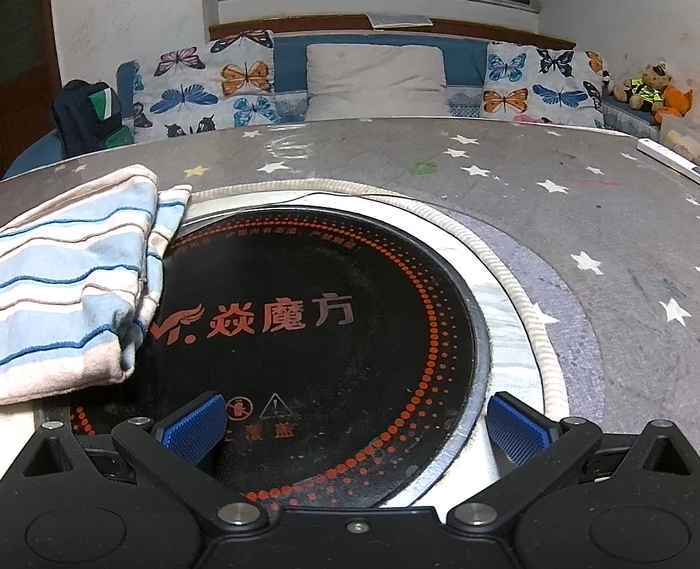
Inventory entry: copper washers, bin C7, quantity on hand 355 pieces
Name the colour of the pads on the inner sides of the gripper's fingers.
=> Blue
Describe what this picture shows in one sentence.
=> A gripper reaches over a table with a round black cooktop set into it and a folded striped cloth on the left, with a sofa and cushions behind.
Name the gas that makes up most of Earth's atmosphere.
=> Nitrogen
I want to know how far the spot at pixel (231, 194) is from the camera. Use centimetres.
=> 30.0 cm
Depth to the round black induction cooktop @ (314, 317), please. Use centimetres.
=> 19.4 cm
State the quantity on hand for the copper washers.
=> There are 355 pieces of copper washers on hand.
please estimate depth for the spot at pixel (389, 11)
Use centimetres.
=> 198.9 cm
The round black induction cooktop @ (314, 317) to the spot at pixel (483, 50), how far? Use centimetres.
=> 189.7 cm
